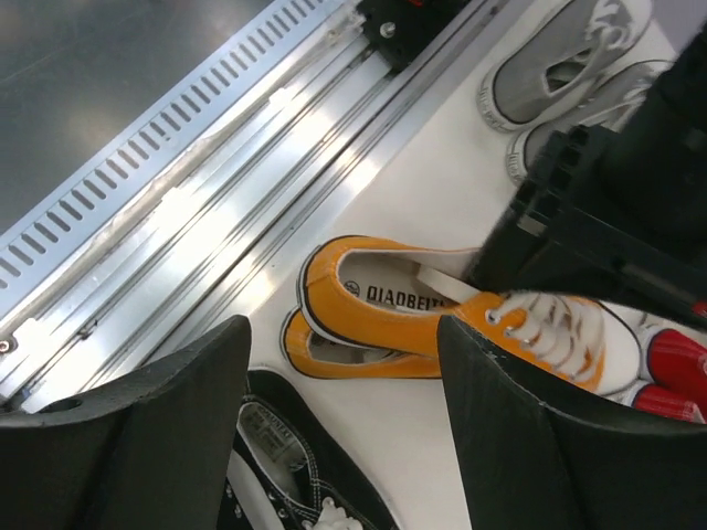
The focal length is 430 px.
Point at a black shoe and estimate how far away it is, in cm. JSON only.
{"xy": [307, 475], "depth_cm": 29.9}
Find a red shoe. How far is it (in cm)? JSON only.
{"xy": [674, 361], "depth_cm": 41.4}
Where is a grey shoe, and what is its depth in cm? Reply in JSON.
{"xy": [582, 35], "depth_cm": 39.4}
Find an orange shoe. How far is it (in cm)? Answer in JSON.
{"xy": [320, 358], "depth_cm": 31.4}
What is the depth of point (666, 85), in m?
0.147
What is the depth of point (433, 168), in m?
0.422
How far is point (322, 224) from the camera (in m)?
0.382
